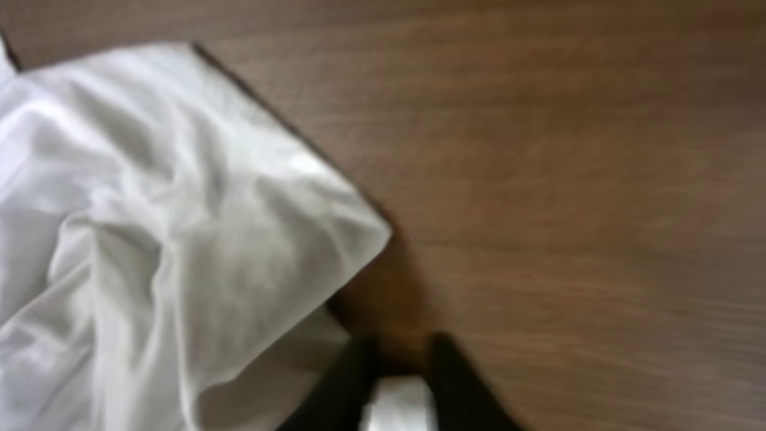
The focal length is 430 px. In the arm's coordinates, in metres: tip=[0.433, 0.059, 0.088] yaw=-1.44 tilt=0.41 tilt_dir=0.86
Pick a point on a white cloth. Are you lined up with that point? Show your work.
White cloth: pixel (178, 232)
Where the gripper would land: (465, 243)
Error right in the picture ≈ -0.159 m
Error up in the picture ≈ -0.007 m (measured in the arm's xy plane; from this camera angle, the point appears above the landing spot)
Picture right, in the arm's axes = (cos(yaw), sin(yaw)) = (cos(-1.44), sin(-1.44)) = (0.130, -0.991)
Picture up, in the arm's axes = (-sin(yaw), cos(yaw)) = (0.991, 0.130)
Move = error right * picture right + error up * picture up = -0.159 * (0.130, -0.991) + (-0.007) * (0.991, 0.130) = (-0.028, 0.157) m
New position = tip + move = (0.433, 0.059) + (-0.028, 0.157) = (0.405, 0.216) m
Length of the move = sqrt((-0.028)^2 + 0.157^2) = 0.159 m
Lined up (within 0.02 m)? 0.159 >= 0.02, so no
